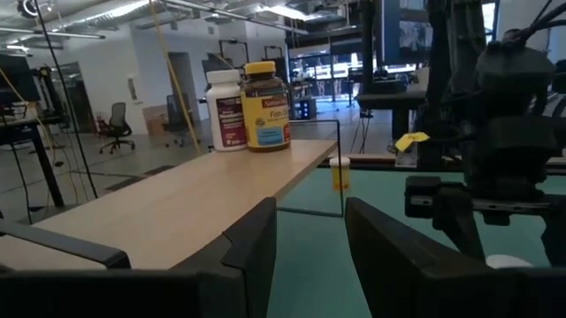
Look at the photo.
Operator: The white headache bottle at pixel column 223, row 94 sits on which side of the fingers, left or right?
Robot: left
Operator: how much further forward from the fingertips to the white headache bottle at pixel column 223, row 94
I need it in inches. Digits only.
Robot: 14.4
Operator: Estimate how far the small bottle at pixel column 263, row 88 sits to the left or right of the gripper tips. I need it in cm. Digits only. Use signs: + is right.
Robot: -4.4
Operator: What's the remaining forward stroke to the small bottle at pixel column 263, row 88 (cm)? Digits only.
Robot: 34.4
